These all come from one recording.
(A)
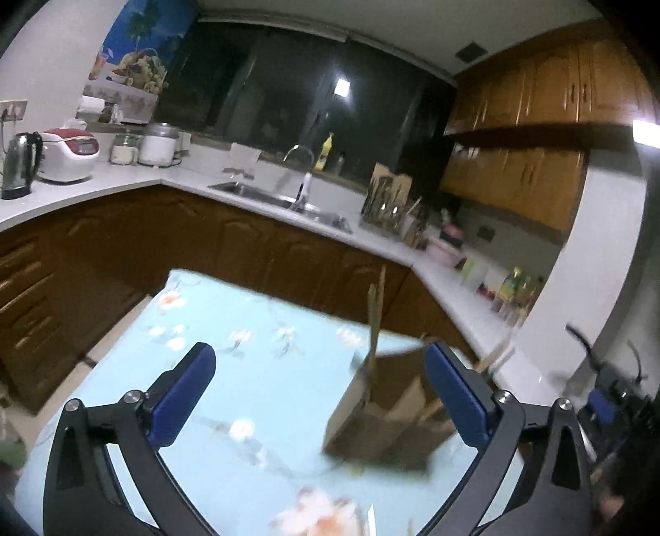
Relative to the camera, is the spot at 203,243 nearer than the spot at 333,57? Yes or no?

Yes

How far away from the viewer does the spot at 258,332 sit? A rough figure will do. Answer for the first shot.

About 0.5 m

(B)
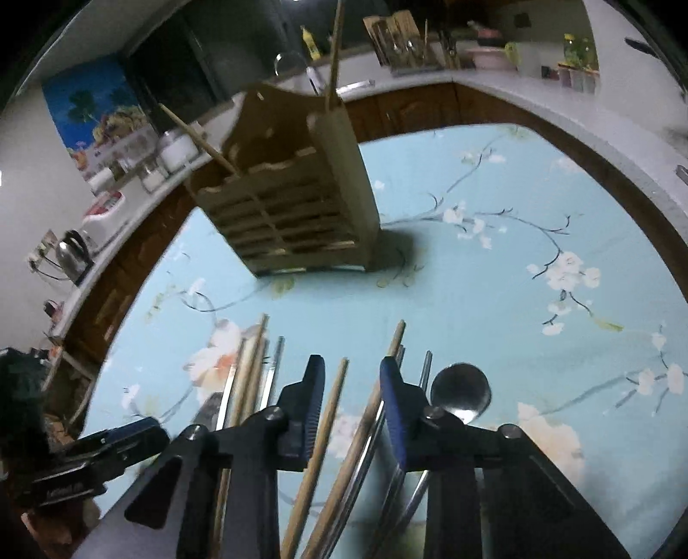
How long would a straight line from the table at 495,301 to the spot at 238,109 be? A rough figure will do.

About 2.0 m

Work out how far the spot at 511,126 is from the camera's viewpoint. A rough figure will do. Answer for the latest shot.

About 0.4 m

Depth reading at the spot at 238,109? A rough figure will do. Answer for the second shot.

About 1.4 m

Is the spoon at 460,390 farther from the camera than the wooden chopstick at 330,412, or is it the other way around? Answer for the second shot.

The wooden chopstick

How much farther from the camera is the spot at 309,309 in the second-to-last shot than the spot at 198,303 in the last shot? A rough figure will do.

1.1 m

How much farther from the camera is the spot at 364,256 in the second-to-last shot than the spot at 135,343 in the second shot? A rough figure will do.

1.0 m

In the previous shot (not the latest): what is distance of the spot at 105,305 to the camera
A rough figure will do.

About 0.9 m

